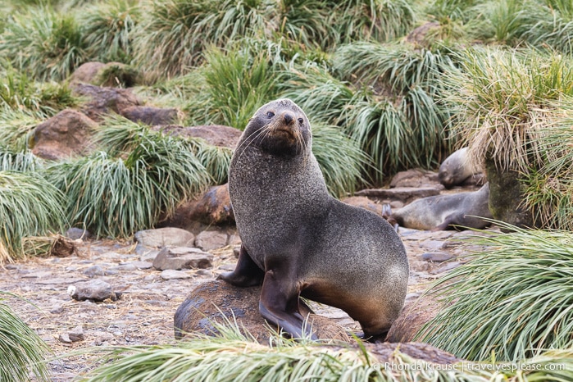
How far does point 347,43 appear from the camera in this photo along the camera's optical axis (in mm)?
21187

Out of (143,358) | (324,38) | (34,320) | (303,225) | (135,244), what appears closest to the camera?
(143,358)

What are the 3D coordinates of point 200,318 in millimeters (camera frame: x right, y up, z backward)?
(-432, -640, -7488)

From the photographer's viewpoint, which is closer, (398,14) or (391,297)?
(391,297)

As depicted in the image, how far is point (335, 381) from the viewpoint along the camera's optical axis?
14.4 feet

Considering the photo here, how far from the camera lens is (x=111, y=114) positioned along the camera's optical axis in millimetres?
17859

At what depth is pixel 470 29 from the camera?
20.7 meters

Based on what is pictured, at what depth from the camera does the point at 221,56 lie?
61.5 feet

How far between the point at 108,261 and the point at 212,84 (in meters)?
5.96

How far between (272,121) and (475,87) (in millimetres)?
4608

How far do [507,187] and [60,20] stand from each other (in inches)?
599

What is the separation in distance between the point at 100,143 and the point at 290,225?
9107 mm

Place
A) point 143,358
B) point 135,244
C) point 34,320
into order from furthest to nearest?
point 135,244 > point 34,320 > point 143,358

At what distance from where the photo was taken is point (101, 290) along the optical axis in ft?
33.9

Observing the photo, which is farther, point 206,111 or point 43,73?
point 43,73

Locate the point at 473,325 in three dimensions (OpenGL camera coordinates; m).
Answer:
(0.75, -0.54, -5.96)

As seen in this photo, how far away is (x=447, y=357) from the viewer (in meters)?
4.80

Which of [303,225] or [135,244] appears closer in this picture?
[303,225]

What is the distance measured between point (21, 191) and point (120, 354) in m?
8.55

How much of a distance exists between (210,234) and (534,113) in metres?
4.22

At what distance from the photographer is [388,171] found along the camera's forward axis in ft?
58.6

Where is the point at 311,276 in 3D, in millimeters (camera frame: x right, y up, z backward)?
(124, -432, -7520)

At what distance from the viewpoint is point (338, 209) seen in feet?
25.7
